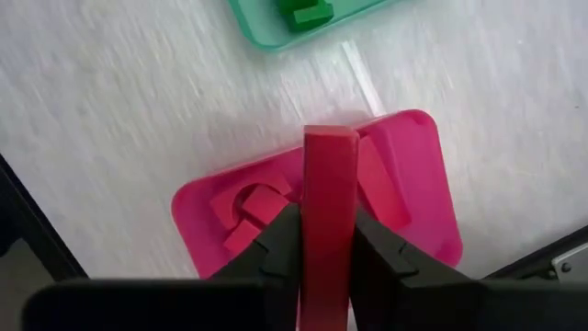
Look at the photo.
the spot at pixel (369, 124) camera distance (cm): 22.2
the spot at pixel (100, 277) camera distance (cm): 27.5
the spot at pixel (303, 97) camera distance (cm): 25.9
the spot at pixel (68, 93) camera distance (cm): 24.4
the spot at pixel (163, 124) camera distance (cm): 25.5
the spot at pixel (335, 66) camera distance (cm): 25.7
